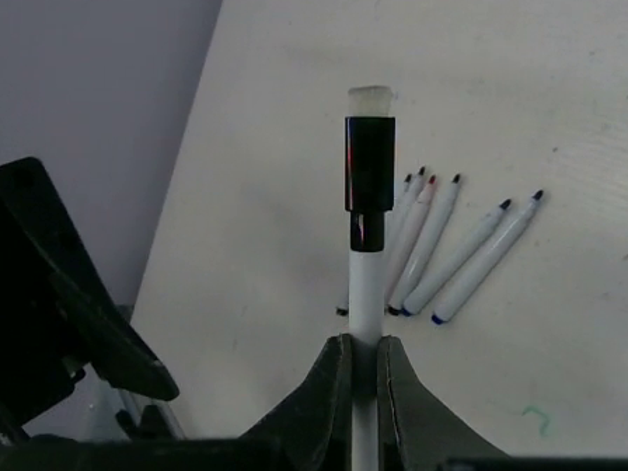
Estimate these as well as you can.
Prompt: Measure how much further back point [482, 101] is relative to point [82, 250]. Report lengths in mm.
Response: 60

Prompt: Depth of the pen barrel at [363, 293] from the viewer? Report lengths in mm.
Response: 138

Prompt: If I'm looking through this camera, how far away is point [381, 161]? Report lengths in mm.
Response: 131

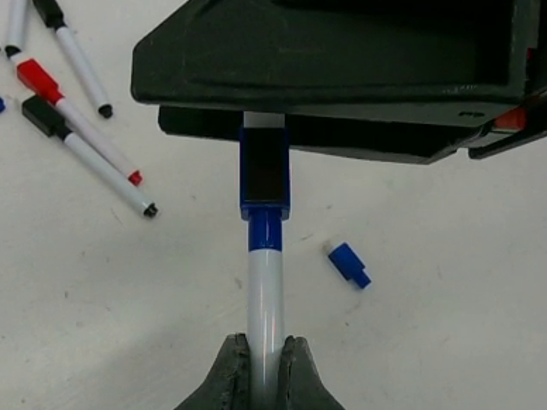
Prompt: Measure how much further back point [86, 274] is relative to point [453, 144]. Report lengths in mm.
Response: 171

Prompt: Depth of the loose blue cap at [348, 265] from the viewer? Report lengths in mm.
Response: 370

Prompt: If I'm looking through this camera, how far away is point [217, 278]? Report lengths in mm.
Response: 345

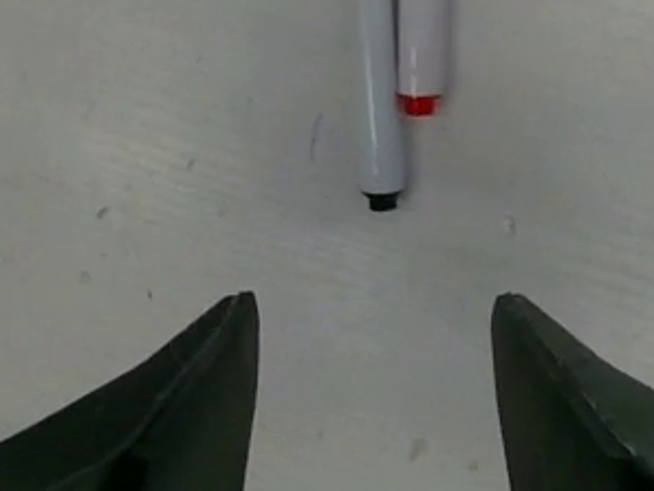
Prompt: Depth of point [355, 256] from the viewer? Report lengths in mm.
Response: 215

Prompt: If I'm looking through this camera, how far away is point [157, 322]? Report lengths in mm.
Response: 230

